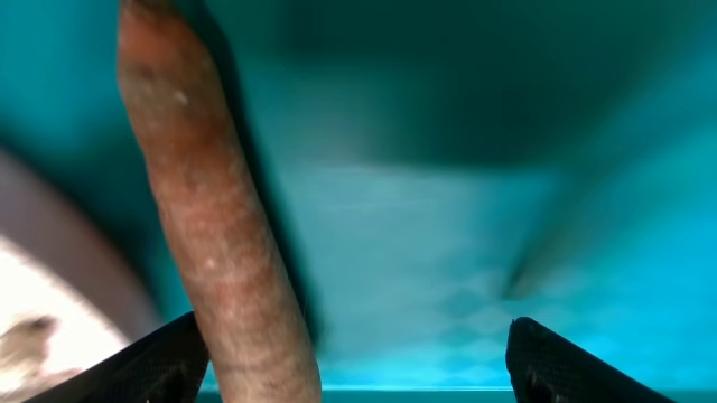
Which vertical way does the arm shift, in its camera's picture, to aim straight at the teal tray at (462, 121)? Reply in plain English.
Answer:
In my own camera frame, to point at the teal tray at (462, 121) I have to go up.
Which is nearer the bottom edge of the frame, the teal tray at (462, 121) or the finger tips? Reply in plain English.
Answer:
The finger tips are nearer the bottom of the frame than the teal tray at (462, 121).
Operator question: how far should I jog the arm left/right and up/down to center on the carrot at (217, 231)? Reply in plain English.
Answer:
Relative to where the gripper currently aims, the carrot at (217, 231) lies 27 mm to the left and 35 mm up.
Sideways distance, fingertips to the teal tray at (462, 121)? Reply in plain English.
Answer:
Compared with the fingertips, the teal tray at (462, 121) sits off to the side by 21 mm to the right.
